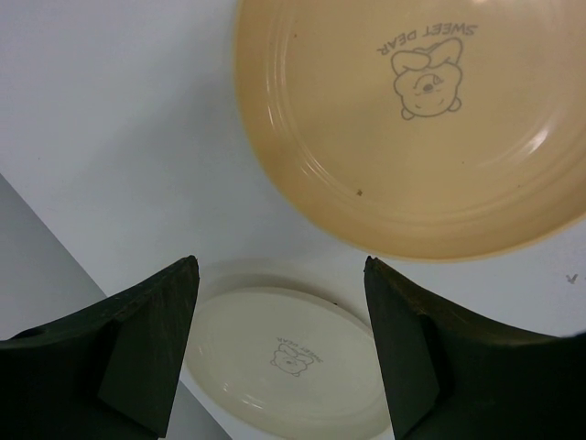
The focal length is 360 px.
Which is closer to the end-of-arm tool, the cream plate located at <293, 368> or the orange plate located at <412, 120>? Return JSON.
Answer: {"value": "orange plate"}
